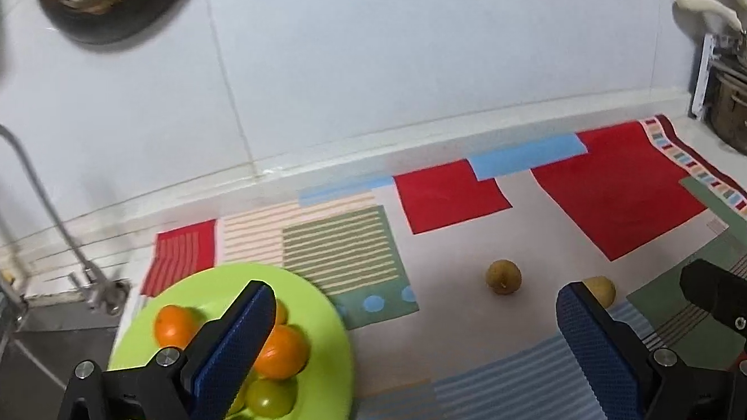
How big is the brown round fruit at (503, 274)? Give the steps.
Physical span ≈ 2.7 cm
Edge pixels: (503, 259), (503, 294)
Apparent span = 294 − 259 = 35 px
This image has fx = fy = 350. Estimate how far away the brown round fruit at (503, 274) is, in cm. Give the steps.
Distance = focal length × physical span ÷ apparent span = 350 × 2.7 ÷ 35 = 27.0 cm
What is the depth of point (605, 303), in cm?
22.0
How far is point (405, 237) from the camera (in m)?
0.322
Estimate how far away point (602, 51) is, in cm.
40.1
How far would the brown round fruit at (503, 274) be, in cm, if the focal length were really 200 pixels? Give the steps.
Distance = focal length × physical span ÷ apparent span = 200 × 2.7 ÷ 35 = 15.4 cm
